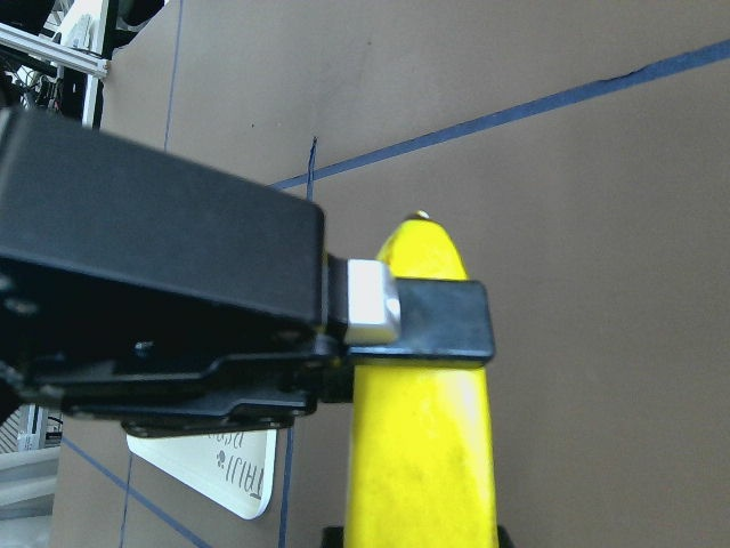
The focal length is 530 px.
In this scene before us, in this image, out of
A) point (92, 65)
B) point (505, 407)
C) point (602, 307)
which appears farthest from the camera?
point (92, 65)

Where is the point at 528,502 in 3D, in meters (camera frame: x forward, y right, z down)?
(0.312, 0.096, 0.136)

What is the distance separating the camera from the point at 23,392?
110 mm

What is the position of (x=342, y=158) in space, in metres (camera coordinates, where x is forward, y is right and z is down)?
(0.489, -0.022, -0.106)

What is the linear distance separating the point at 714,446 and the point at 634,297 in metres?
0.080

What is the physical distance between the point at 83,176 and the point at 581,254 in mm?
278

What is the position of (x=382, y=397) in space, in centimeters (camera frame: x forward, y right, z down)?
(12.8, 0.4, 3.0)

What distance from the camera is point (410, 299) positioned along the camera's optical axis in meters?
0.131

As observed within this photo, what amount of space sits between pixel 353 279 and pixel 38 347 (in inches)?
2.59

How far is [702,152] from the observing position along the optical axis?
0.875 ft

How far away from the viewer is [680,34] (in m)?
0.281

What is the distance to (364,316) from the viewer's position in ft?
0.392

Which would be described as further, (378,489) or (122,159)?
(378,489)

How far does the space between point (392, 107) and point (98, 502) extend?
79.5cm

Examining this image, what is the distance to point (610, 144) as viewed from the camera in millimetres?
302

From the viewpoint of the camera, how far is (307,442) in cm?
47.3

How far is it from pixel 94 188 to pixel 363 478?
83mm

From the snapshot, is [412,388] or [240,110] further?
[240,110]

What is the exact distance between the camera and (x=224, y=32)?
28.35 inches

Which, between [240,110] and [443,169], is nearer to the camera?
[443,169]

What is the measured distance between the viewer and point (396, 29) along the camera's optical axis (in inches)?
17.89

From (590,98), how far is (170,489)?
25.12 inches

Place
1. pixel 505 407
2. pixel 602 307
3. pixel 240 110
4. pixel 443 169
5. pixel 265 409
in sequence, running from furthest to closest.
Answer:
pixel 240 110
pixel 443 169
pixel 505 407
pixel 602 307
pixel 265 409
